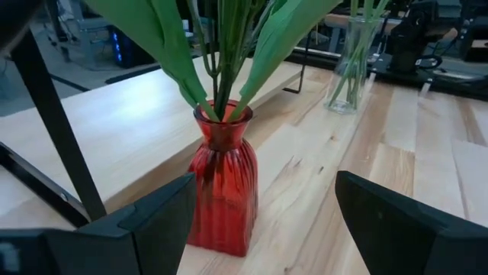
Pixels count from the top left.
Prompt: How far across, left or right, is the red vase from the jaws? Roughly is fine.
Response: Left 1 inch

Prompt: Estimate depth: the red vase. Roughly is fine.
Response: About 6 inches

